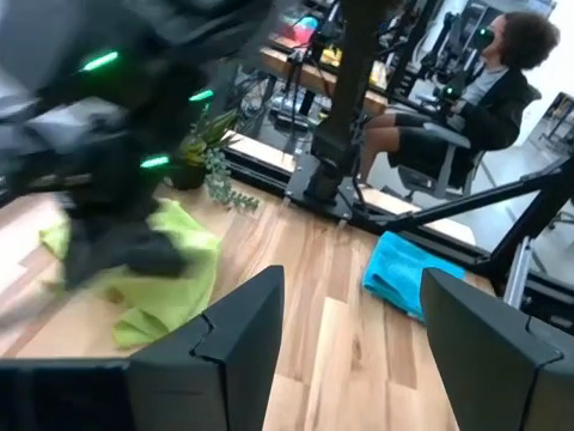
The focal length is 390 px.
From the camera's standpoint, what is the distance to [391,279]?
0.564 metres

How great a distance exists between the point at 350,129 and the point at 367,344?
32.2cm

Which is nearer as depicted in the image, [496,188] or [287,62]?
[496,188]

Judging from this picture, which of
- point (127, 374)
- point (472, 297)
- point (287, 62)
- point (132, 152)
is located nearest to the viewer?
point (127, 374)

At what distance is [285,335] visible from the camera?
0.462 m

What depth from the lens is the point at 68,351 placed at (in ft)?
1.232

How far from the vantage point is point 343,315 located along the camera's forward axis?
520mm

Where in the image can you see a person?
[483,84]

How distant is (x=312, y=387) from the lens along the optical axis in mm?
418

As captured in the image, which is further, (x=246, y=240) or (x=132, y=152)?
(x=246, y=240)

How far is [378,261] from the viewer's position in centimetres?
58.8

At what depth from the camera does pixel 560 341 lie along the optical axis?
0.060 meters

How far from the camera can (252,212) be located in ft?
2.119

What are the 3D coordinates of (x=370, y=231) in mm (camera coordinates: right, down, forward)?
(155, 30, 709)

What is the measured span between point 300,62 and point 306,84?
3.53 inches

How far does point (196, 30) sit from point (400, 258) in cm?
47.2

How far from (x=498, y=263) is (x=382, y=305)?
0.294 meters

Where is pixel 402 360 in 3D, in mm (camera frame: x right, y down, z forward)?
(149, 188, 485)
